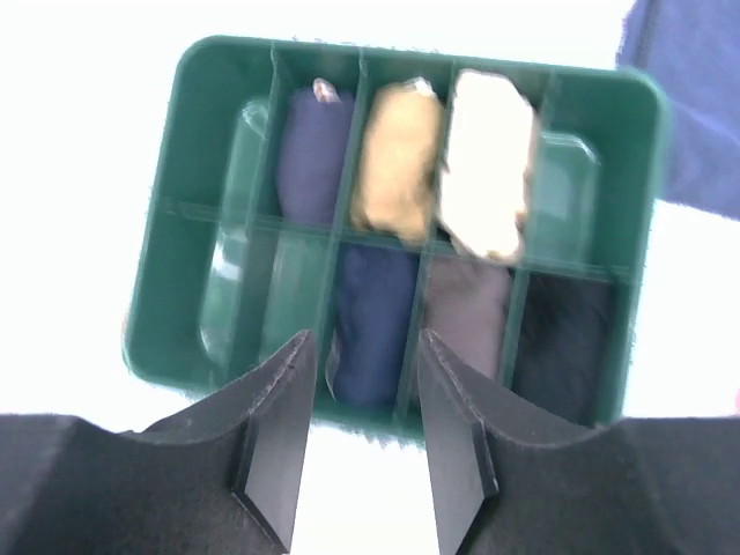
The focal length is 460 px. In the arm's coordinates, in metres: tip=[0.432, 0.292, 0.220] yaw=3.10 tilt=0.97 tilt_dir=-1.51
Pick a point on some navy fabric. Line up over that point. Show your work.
Navy fabric: at (376, 288)
Where the gripper would land: (403, 332)
Gap right in the image ≈ -0.018 m
Gap up in the image ≈ 0.029 m
Image right, in the arm's axes = (cos(yaw), sin(yaw)) = (cos(3.10), sin(3.10)) = (-0.999, 0.042)
Image up, in the arm's axes = (-sin(yaw), cos(yaw)) = (-0.042, -0.999)
Move = gap right × image right + gap up × image up = -0.018 × (-0.999, 0.042) + 0.029 × (-0.042, -0.999) = (0.017, -0.030) m
New position = tip + move = (0.432, 0.292) + (0.017, -0.030) = (0.449, 0.262) m
Distance to move = √(0.017² + (-0.030)²) = 0.034 m
Lined up before moving (within 0.02 m)? 0.034 ≥ 0.02, so no
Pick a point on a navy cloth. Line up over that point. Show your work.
Navy cloth: at (317, 126)
Where the gripper would land: (403, 332)
Gap right in the image ≈ -0.055 m
Gap up in the image ≈ 0.134 m
Image right, in the arm's axes = (cos(yaw), sin(yaw)) = (cos(3.10), sin(3.10)) = (-0.999, 0.042)
Image up, in the arm's axes = (-sin(yaw), cos(yaw)) = (-0.042, -0.999)
Move = gap right × image right + gap up × image up = -0.055 × (-0.999, 0.042) + 0.134 × (-0.042, -0.999) = (0.049, -0.136) m
New position = tip + move = (0.432, 0.292) + (0.049, -0.136) = (0.481, 0.156) m
Distance to move = √(0.049² + (-0.136)²) = 0.145 m
Lined up before moving (within 0.02 m)? 0.145 ≥ 0.02, so no
